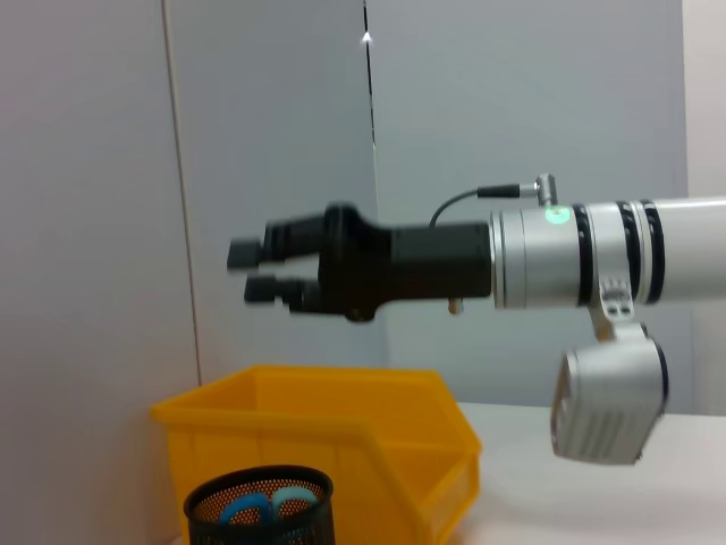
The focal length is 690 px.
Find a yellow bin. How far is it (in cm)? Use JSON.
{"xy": [340, 437], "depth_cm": 46.0}
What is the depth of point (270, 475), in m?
0.427
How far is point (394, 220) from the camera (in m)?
0.951
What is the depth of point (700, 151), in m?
1.439
